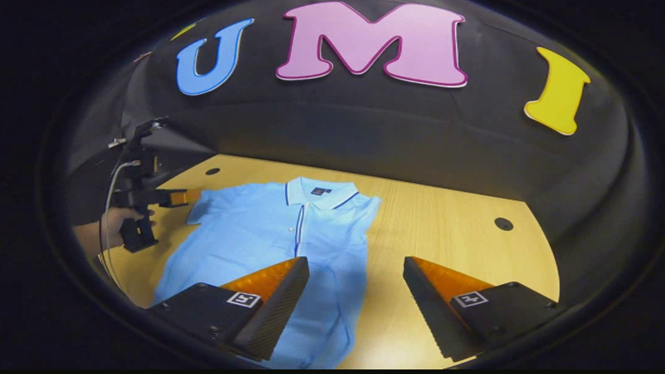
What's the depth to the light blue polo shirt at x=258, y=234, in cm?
36.7 centimetres

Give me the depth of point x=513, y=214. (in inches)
15.5 inches

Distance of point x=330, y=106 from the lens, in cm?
43.8 centimetres

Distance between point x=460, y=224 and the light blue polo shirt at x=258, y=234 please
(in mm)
454 millimetres

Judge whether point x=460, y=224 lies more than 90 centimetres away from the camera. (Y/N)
N

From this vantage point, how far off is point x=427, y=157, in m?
0.457 metres

